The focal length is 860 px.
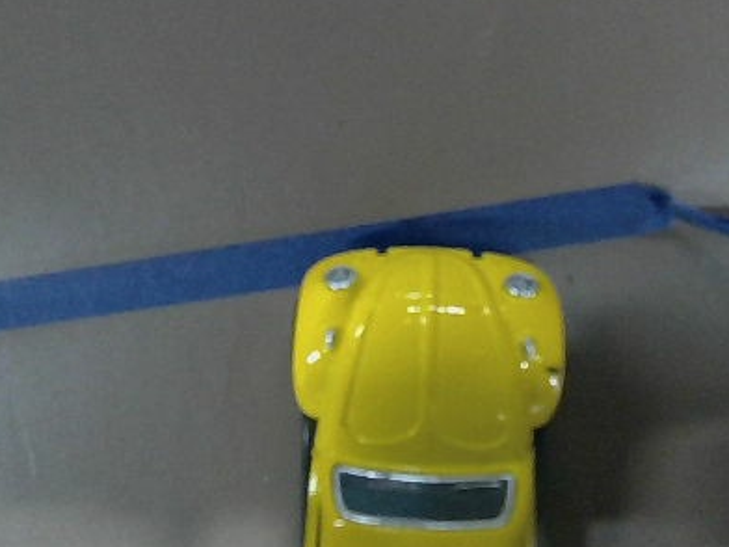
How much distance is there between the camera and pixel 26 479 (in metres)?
0.184

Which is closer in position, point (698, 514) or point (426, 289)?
point (426, 289)

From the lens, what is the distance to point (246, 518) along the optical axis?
18.4 centimetres

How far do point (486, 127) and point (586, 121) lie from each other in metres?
0.019

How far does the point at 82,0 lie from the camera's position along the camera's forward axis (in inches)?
6.61

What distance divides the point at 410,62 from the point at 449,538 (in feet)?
0.291

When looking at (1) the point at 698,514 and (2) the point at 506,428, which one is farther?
(1) the point at 698,514

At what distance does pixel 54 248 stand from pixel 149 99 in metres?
0.036

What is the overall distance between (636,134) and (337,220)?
0.061m

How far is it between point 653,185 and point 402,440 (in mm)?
71

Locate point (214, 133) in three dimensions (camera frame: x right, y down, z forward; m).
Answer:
(-0.030, -0.028, 0.171)

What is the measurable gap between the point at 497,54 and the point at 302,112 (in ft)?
0.129

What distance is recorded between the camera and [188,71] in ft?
0.555

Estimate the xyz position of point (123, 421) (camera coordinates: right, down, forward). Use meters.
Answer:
(-0.051, 0.031, 0.181)

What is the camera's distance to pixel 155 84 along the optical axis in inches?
6.69

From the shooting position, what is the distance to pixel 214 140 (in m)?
0.171

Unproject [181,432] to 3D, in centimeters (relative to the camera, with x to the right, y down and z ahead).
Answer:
(-3.9, 3.4, 18.1)

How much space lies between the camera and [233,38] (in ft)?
0.551

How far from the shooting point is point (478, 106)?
0.168m

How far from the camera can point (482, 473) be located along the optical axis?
146mm

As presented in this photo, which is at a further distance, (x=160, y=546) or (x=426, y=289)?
(x=160, y=546)
